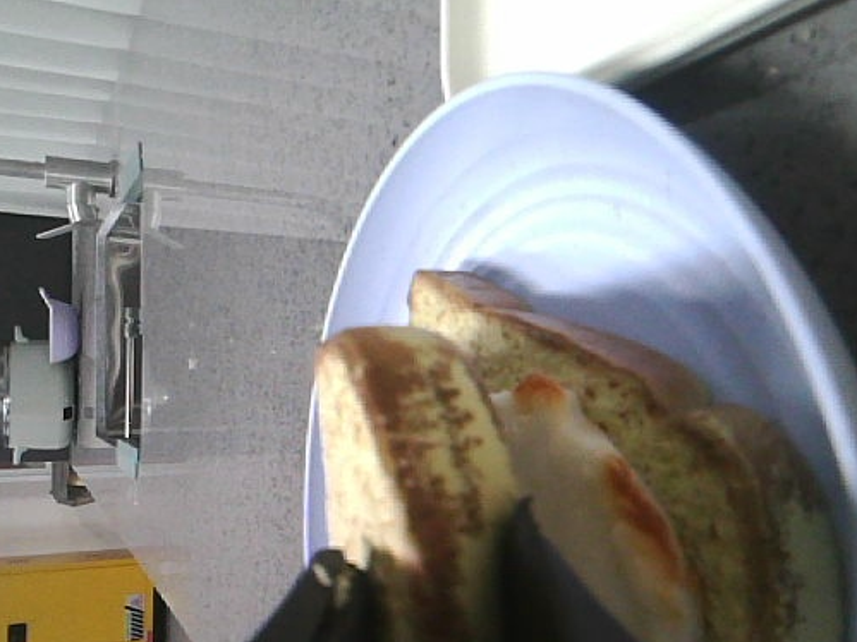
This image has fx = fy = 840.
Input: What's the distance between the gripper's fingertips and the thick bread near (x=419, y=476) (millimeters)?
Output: 24
